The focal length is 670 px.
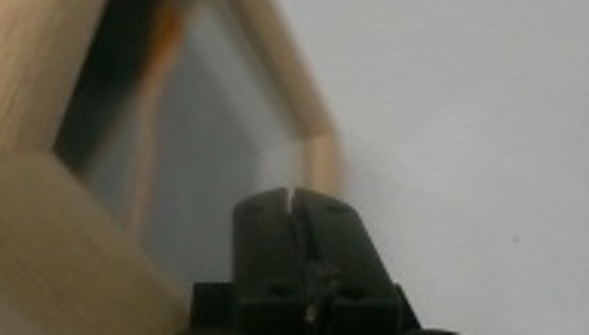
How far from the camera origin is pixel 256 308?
0.253 feet

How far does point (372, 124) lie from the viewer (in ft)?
0.773

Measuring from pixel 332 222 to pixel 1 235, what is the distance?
0.046m

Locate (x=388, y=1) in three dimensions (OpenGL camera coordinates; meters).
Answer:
(0.037, 0.068, -0.287)

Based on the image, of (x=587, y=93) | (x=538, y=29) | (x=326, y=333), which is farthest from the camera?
(x=538, y=29)

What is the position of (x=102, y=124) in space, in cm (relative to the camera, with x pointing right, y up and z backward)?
(-3.6, 0.8, -12.3)

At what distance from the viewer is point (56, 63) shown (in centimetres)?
8.1

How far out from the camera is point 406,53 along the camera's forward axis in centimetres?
26.3

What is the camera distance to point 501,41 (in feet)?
0.882

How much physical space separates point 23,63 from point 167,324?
3.7 centimetres

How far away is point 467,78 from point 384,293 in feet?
0.615

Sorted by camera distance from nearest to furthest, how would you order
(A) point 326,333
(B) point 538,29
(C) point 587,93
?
(A) point 326,333
(C) point 587,93
(B) point 538,29

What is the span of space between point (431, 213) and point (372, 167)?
0.025m

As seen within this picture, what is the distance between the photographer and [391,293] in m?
0.079

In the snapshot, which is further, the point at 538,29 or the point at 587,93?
the point at 538,29

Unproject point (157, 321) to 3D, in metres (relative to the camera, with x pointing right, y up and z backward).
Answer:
(-0.017, -0.019, -0.081)

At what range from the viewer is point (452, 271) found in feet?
0.636

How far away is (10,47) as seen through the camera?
0.264 feet

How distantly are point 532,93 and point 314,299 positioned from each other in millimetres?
192

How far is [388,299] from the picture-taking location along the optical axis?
0.077m
